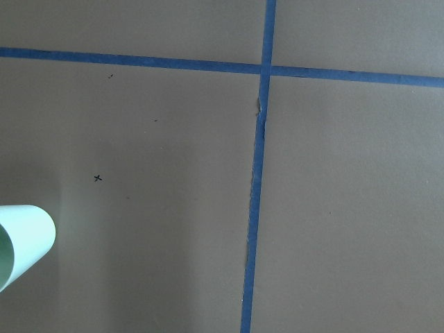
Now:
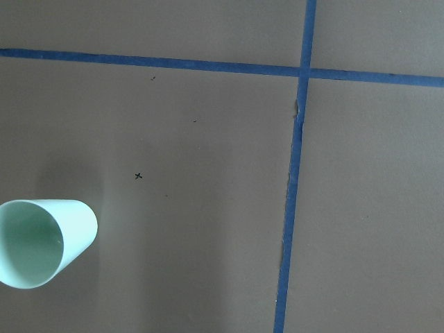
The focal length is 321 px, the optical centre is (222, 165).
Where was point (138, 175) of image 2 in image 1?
[97, 178]
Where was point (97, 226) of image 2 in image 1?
[55, 232]
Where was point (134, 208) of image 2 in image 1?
[95, 212]
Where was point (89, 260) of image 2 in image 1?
[48, 267]
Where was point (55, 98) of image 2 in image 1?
[6, 98]
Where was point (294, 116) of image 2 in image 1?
[256, 114]
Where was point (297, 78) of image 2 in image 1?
[258, 76]
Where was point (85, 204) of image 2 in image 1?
[42, 209]
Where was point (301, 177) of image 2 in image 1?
[264, 176]
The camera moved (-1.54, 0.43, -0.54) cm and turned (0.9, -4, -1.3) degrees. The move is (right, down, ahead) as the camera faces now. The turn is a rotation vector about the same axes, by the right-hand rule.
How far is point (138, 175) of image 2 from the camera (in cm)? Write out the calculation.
In image 1: (97, 178)
Lens distortion: small
Corrected for the turn = (97, 178) rotated by (-0.9, 4, 1.3) degrees = (122, 180)
Parallax in x = 122 − 138 = -16 px
Pixels from centre = 122 − 222 = -100 px
Depth = (focal length × move right − pixels from centre × move ahead) / parallax = (321 × (-1.54) − (-100) × (-0.54)) / (-16) = (-494.34 − 54) / (-16) = -548.34 / (-16) = 34.3 cm
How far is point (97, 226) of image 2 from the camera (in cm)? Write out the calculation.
In image 1: (55, 232)
Lens distortion: small
Corrected for the turn = (55, 232) rotated by (-0.9, 4, 1.3) degrees = (81, 232)
Parallax in x = 81 − 97 = -16 px
Pixels from centre = 81 − 222 = -141 px
Depth = (focal length × move right − pixels from centre × move ahead) / parallax = (321 × (-1.54) − (-141) × (-0.54)) / (-16) = (-494.34 − 76.14) / (-16) = -570.48 / (-16) = 35.7 cm
